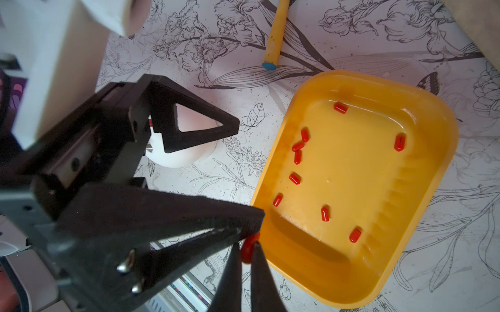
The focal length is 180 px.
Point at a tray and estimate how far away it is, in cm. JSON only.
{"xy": [374, 183], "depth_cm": 24.3}
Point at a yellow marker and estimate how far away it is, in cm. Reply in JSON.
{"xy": [273, 49], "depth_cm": 28.0}
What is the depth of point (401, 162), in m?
0.229
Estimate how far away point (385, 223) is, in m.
0.218
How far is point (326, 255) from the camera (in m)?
0.260
